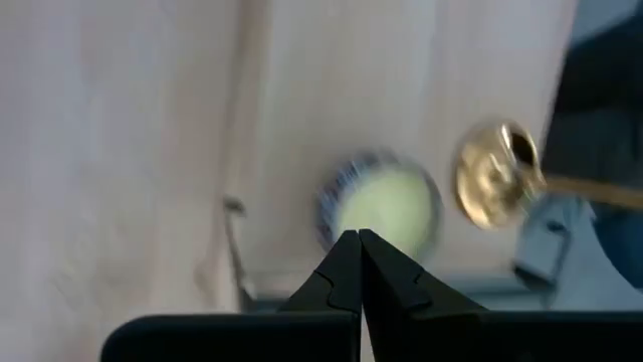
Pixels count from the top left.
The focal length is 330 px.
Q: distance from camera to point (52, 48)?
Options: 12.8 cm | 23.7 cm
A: 23.7 cm
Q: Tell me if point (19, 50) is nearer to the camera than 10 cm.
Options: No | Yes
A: No
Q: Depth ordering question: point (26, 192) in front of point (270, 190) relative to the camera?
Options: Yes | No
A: No
